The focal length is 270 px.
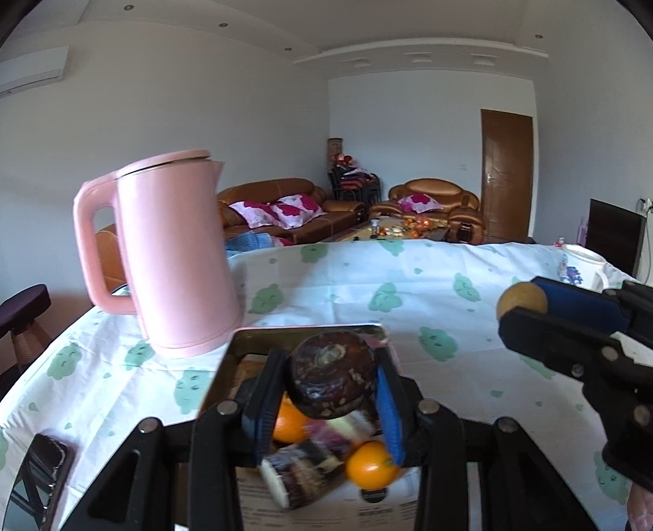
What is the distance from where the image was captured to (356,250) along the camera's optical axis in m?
0.448

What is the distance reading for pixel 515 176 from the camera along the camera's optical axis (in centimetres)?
331.7

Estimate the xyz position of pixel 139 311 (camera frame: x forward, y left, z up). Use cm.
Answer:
(26.6, 22.6, -5.1)

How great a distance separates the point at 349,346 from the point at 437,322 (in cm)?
26.6

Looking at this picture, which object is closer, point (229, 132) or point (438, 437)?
point (438, 437)

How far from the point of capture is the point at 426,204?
3.313 m

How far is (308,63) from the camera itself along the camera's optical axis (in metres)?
3.438

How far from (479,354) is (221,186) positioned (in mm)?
2986

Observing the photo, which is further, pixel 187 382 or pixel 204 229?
pixel 204 229

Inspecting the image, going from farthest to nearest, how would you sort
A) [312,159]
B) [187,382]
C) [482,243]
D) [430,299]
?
[312,159] > [482,243] > [430,299] > [187,382]

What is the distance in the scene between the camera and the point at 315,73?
387.9cm

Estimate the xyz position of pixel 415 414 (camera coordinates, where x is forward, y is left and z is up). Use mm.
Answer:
(71, -28, -46)

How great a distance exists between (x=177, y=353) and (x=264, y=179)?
3.326 m

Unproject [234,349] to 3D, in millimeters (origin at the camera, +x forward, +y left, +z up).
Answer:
(242, 89, -80)

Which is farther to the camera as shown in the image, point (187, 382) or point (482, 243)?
point (482, 243)

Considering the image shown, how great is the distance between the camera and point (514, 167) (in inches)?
129.26

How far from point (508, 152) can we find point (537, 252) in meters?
4.088

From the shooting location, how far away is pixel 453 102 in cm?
340.1

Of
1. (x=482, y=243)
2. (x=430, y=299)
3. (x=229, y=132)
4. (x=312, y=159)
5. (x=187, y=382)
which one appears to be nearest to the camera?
(x=187, y=382)

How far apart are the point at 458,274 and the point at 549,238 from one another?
3713 millimetres

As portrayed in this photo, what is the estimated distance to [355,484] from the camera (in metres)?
0.128

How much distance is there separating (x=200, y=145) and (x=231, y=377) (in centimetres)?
285.7

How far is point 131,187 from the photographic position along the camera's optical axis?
0.218 m
